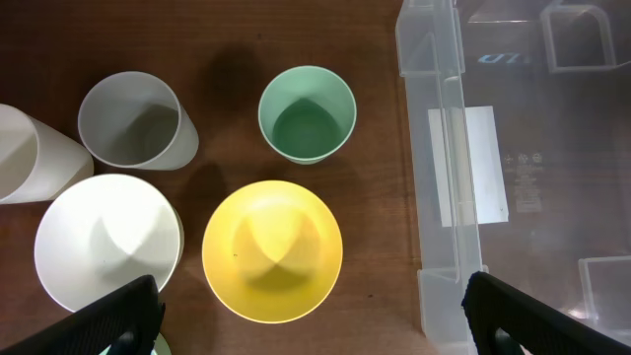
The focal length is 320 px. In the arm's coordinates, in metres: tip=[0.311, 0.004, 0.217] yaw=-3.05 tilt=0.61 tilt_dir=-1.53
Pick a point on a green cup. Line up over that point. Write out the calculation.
Green cup: pixel (308, 108)
Going straight down, the gripper lands at: (307, 246)
Error right in the picture: about -0.001 m
Error up in the picture: about 0.138 m
Picture right, in the arm's axes = (cos(yaw), sin(yaw)) = (cos(-3.05), sin(-3.05)) = (-0.996, -0.091)
Picture up, in the arm's axes = (-sin(yaw), cos(yaw)) = (0.091, -0.996)
Move = error right * picture right + error up * picture up = -0.001 * (-0.996, -0.091) + 0.138 * (0.091, -0.996) = (0.014, -0.137) m
Goal = tip + move = (0.311, 0.004) + (0.014, -0.137) = (0.325, -0.133) m
Length of the move = sqrt(0.014^2 + (-0.137)^2) = 0.138 m
Lined up before moving (within 0.02 m)? 0.138 >= 0.02, so no
